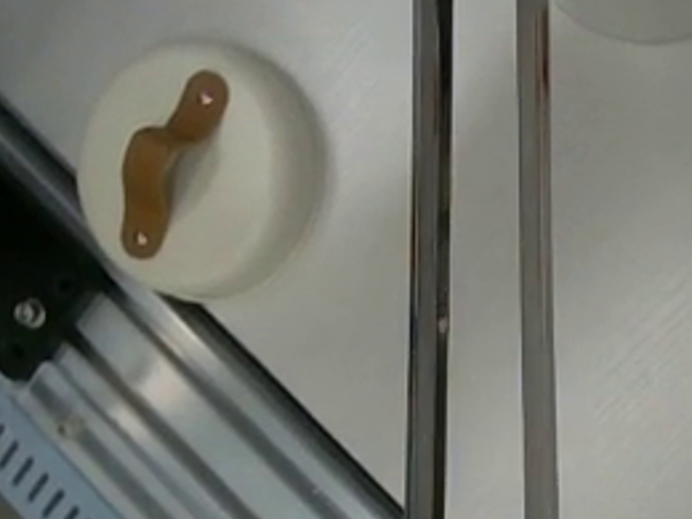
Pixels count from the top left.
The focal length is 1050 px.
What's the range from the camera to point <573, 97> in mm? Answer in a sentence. Point <573, 97> appears at a camera distance of 406 millimetres.
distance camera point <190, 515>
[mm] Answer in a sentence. From the lens, point <190, 515> is about 469 millimetres away.
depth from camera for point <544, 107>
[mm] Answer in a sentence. From the lens, point <544, 107> is about 406 millimetres away.
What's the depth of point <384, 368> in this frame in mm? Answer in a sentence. Looking through the camera, point <384, 368> is about 434 millimetres away.
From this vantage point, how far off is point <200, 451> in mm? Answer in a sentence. From where the picture was taken, point <200, 451> is about 469 millimetres away.
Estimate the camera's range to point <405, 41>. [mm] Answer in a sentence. The camera sees point <405, 41> at a depth of 437 millimetres.
